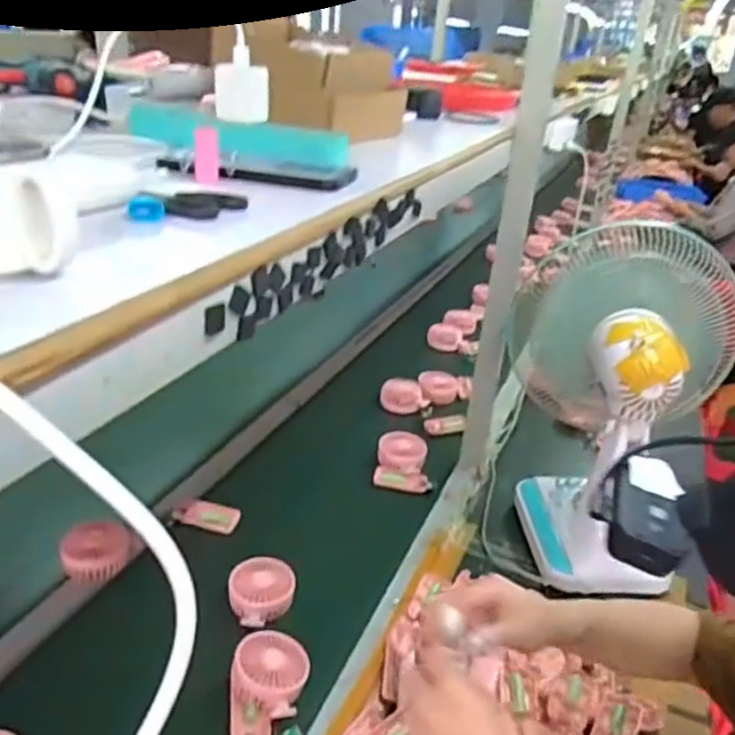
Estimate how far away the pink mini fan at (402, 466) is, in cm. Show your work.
Edges: (402, 431), (402, 492)
Real size ≈ 11.5 cm
Size in the image = 492 - 431 = 61 px
Focal length ≈ 700 px
Depth = focal length · real size / size in the image = 700 · 11.5 / 61 = 132.0 cm
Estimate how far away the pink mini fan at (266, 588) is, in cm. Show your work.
Edges: (261, 556), (261, 627)
Real size ≈ 9.8 cm
Size in the image = 627 - 556 = 71 px
Depth = focal length · real size / size in the image = 700 · 9.8 / 71 = 96.6 cm
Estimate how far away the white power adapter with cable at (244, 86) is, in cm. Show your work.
Edges: (246, 49), (246, 123)
Real size ≈ 7.2 cm
Size in the image = 123 - 49 = 74 px
Depth = focal length · real size / size in the image = 700 · 7.2 / 74 = 68.1 cm
